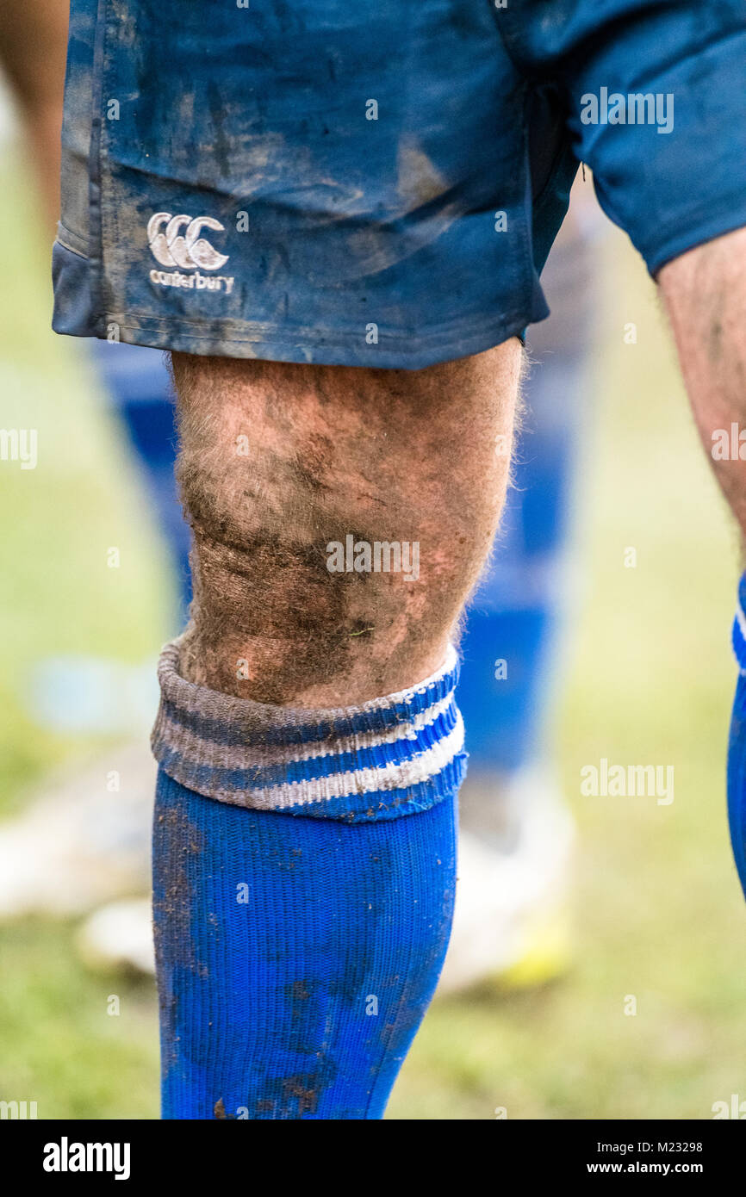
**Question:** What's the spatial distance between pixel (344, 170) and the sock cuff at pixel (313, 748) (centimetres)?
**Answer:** 24.2

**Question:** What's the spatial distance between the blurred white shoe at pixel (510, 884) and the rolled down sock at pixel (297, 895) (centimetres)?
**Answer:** 49.4

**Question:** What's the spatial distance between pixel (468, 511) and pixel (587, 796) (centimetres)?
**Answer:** 71.0

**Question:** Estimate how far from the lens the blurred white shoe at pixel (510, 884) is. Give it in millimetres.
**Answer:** 1371

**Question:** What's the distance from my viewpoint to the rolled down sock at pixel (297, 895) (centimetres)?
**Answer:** 89.5

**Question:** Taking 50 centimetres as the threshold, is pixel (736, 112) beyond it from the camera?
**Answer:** Yes.

